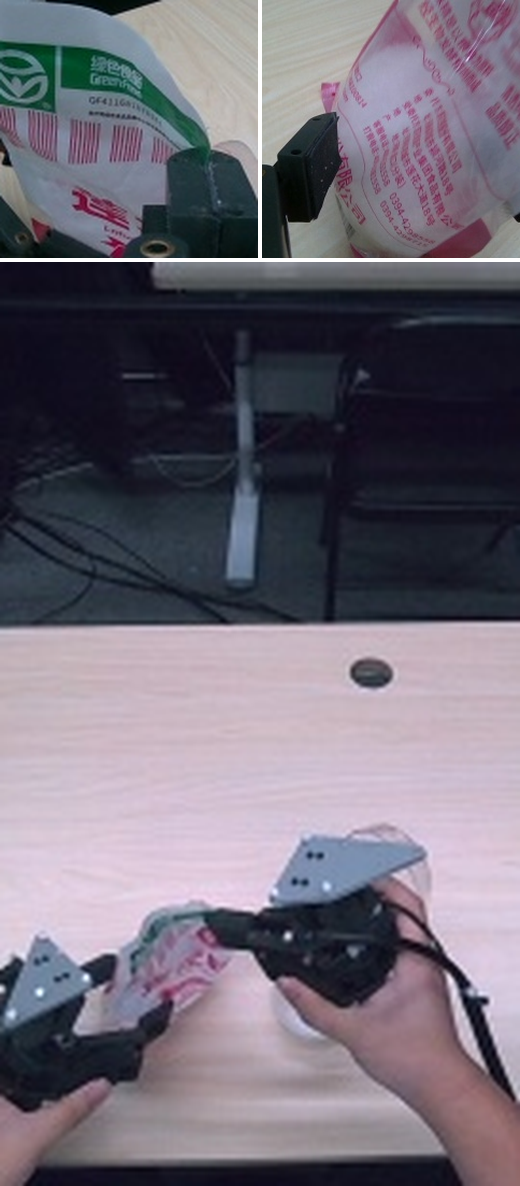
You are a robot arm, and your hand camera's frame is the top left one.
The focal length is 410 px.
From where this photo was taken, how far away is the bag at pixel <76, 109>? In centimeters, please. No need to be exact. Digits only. 15
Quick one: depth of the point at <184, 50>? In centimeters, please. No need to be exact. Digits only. 43
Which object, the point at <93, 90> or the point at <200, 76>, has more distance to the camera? point at <200, 76>
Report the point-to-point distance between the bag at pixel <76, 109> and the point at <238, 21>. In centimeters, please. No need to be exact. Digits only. 36
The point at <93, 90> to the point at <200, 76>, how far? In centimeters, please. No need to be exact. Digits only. 27
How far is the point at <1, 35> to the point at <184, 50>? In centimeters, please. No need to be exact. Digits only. 32
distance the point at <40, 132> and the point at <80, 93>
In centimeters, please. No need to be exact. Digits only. 2
